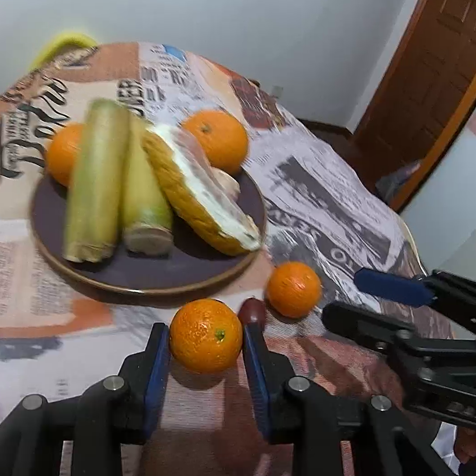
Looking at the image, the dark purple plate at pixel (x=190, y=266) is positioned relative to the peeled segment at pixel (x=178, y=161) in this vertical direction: down.
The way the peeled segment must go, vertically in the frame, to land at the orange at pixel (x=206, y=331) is down.
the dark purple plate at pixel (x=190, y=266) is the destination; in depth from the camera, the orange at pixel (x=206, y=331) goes farther
